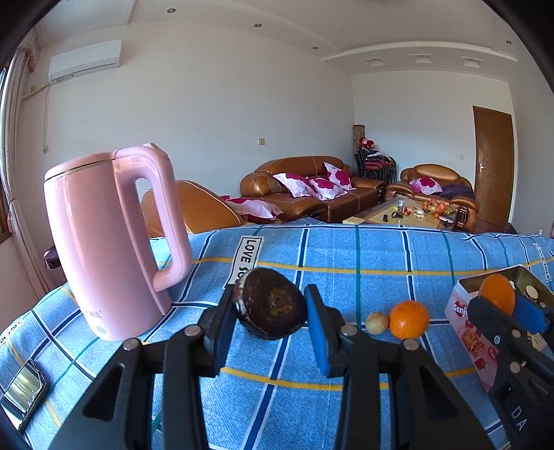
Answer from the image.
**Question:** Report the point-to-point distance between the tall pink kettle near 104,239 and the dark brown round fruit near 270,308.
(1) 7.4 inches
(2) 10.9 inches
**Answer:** (1)

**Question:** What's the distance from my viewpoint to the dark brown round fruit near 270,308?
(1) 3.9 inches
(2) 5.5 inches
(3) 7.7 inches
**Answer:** (1)

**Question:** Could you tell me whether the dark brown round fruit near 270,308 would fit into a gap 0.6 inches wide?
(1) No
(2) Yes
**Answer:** (1)

